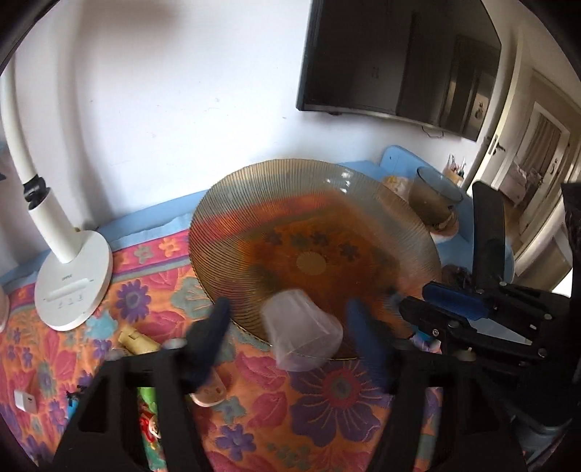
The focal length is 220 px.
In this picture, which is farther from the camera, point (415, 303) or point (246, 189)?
point (246, 189)

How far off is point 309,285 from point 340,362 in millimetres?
95

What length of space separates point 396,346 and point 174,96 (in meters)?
0.349

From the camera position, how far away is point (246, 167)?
272 millimetres

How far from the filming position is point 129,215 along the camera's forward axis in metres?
0.302

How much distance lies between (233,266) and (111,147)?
251 mm

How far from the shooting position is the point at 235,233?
266mm

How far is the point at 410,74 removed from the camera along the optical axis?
268mm

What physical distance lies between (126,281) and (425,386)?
0.959ft

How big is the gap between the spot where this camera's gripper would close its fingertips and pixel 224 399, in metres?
0.123

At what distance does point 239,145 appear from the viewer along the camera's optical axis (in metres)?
0.343

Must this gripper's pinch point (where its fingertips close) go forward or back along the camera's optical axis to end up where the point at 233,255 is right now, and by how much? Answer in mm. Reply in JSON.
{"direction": "forward", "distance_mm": 117}

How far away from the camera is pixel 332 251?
291 millimetres

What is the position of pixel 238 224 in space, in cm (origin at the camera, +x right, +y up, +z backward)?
(-6.1, 2.2, -27.2)

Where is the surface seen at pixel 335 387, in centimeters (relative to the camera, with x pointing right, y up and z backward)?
(4.5, -13.7, -17.5)

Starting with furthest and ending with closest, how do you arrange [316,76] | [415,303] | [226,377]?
[316,76]
[226,377]
[415,303]

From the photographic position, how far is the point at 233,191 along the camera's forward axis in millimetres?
262

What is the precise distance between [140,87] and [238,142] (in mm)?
190

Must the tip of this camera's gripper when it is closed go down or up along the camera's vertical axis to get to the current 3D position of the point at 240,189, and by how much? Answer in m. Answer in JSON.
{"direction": "up", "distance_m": 0.101}

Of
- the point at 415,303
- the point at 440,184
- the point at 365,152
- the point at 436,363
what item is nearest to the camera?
the point at 436,363

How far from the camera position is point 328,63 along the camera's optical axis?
209 mm

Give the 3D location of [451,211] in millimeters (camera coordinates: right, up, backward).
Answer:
(285, 55, -312)

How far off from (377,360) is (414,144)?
761 mm

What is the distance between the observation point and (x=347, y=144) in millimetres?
467

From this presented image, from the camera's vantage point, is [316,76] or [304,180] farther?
[304,180]

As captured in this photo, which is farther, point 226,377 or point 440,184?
point 440,184

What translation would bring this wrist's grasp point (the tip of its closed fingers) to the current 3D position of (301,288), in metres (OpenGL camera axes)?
(0.016, -0.016, -0.118)
